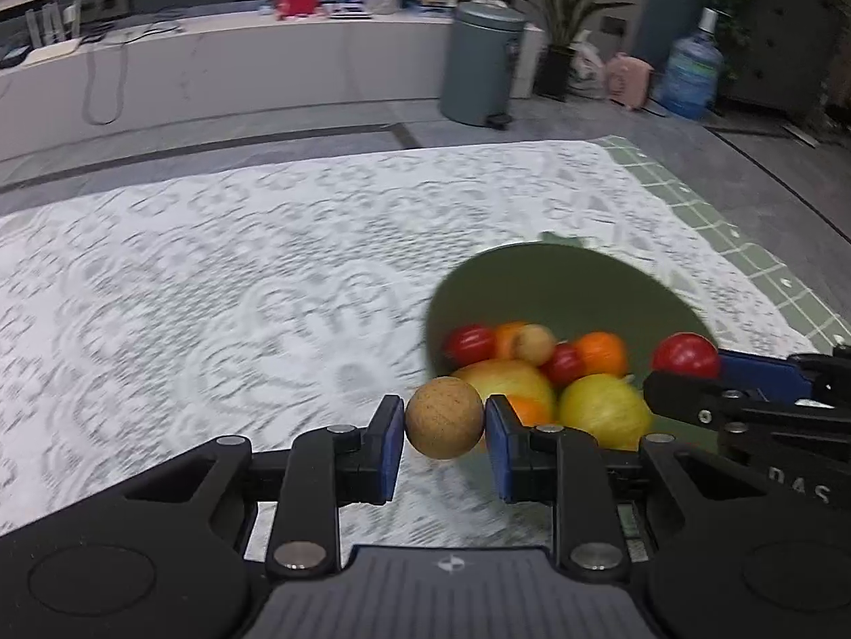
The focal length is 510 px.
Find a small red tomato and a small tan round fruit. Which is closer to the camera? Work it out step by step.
Small red tomato: at (682, 354), depth ≈ 18.8 cm
Small tan round fruit: at (445, 421), depth ≈ 14.5 cm
Compare the depths: 14.5 < 18.8
Closer to the camera: small tan round fruit
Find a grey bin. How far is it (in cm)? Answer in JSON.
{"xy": [483, 53], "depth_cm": 154.0}
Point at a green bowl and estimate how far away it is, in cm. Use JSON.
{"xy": [569, 289], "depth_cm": 36.7}
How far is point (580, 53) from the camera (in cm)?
202.0
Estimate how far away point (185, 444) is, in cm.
27.9
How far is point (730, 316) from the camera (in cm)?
45.6
